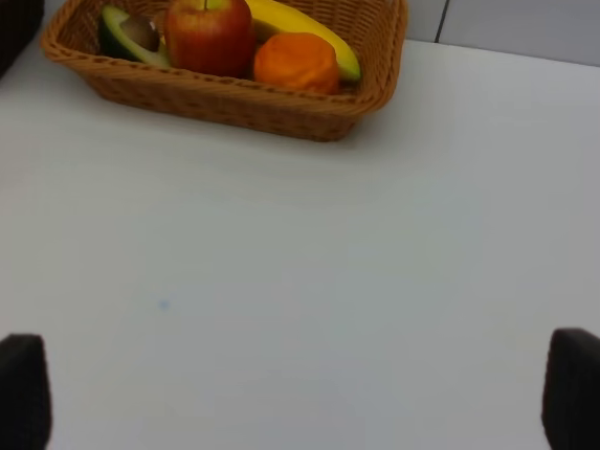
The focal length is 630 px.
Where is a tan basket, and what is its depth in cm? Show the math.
Position in the image: (230, 106)
Endpoints: (57, 13), (399, 70)
Apparent span = √((399 - 57)² + (70 - 13)²) = 347 px
Actual span ≈ 29.2 cm
Distance from the camera = focal length · actual span / apparent span = 630 · 29.2 / 347 = 53.0 cm
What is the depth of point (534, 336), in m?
0.43
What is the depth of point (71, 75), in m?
0.60
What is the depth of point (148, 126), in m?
0.56
